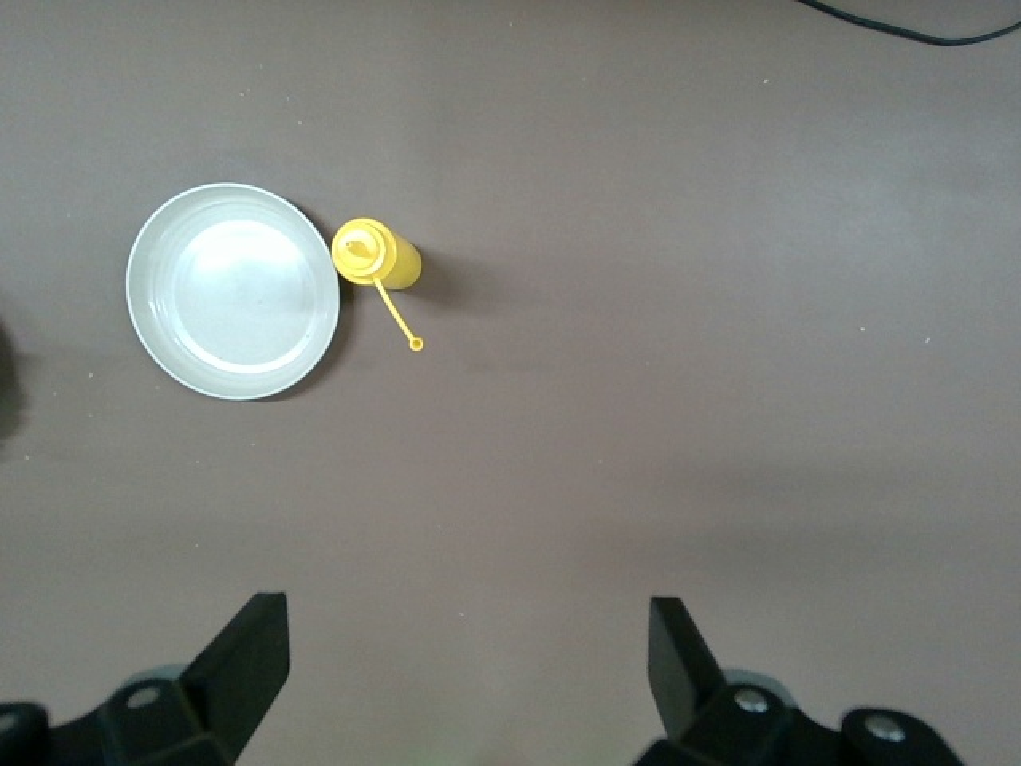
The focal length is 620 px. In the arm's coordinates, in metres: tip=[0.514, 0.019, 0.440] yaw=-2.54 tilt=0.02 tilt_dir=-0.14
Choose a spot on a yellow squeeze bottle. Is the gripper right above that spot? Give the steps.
Yellow squeeze bottle: at (374, 254)
Where the gripper would land: (506, 400)
Offset right in the image ≈ -0.090 m
Offset up in the image ≈ 0.125 m
Image right, in the arm's axes = (cos(yaw), sin(yaw)) = (cos(-2.54), sin(-2.54)) = (-0.824, -0.566)
Image up, in the arm's axes = (-sin(yaw), cos(yaw)) = (0.566, -0.824)
Move = offset right × image right + offset up × image up = -0.090 × (-0.824, -0.566) + 0.125 × (0.566, -0.824) = (0.145, -0.052) m
Target = tip + move = (0.514, 0.019) + (0.145, -0.052) = (0.659, -0.033) m
Length of the move = √(0.145² + (-0.052)²) = 0.154 m
Lined up (within 0.02 m)? 0.154 ≥ 0.02, so no
